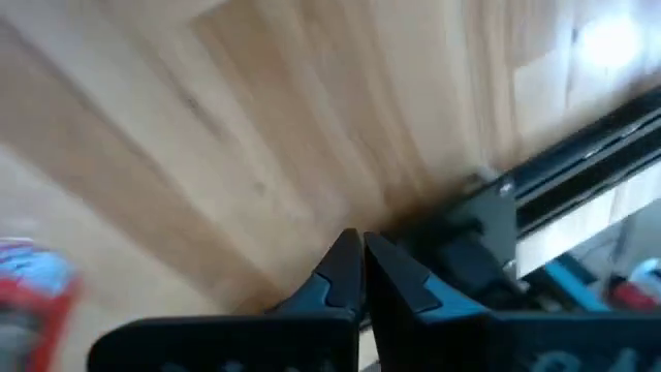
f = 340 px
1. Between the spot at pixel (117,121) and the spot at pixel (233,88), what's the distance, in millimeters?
Close to 57 millimeters.
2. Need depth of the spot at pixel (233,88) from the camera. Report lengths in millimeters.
Looks like 170 millimeters.
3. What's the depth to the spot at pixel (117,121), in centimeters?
It's 16.0 centimeters away.
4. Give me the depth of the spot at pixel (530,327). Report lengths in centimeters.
I'd estimate 3.5 centimeters.
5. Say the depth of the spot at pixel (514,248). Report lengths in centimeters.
30.8 centimeters from the camera.
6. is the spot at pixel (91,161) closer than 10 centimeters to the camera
no
